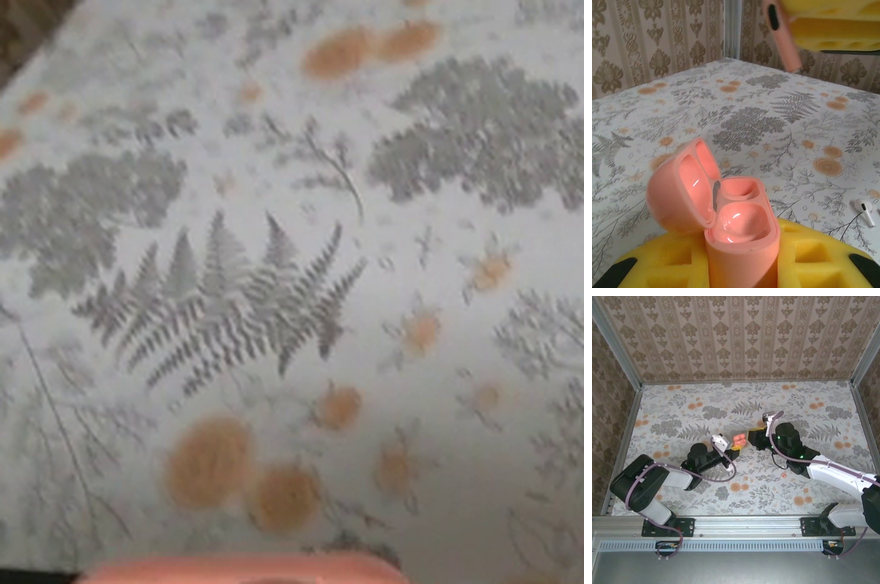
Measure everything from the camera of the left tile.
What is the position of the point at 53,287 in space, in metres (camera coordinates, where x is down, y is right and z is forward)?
(-0.003, -0.124, 0.505)

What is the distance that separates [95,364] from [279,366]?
0.10 meters

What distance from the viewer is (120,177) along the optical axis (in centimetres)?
53.7

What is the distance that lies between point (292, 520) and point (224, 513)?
30 mm

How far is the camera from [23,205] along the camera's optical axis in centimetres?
56.9

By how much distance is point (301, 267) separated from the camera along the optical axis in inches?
16.79

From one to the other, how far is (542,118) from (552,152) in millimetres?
23

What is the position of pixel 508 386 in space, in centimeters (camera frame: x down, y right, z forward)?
(3.3, 7.5, 34.1)

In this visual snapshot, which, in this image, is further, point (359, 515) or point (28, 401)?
point (28, 401)

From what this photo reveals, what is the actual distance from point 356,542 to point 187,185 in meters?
0.23

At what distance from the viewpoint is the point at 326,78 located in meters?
0.51

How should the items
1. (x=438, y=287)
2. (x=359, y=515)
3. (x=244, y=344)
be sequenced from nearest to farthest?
(x=359, y=515) < (x=438, y=287) < (x=244, y=344)

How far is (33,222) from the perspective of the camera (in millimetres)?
552

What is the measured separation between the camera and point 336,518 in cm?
34.0

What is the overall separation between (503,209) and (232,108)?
0.19 metres

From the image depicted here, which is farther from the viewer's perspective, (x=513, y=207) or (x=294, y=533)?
(x=513, y=207)

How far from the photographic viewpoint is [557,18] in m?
0.45

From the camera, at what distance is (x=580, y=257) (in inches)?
14.16

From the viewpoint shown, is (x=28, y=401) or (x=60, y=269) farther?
(x=60, y=269)

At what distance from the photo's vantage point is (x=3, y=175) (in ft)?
1.98

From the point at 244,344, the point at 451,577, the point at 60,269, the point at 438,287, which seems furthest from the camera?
the point at 60,269

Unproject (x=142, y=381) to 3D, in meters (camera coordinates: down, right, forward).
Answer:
(0.039, -0.066, 0.428)

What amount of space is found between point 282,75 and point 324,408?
22.5 cm
